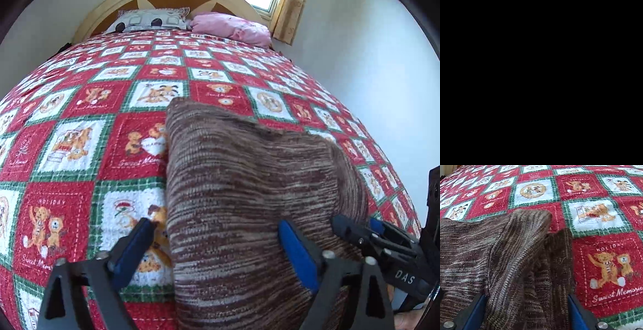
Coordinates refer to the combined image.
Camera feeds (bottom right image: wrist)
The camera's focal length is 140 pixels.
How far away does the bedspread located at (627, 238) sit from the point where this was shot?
14.4 centimeters
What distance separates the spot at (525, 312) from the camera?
9.0 centimeters
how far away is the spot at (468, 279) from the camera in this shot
11.3 centimeters
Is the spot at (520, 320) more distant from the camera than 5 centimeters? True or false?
True
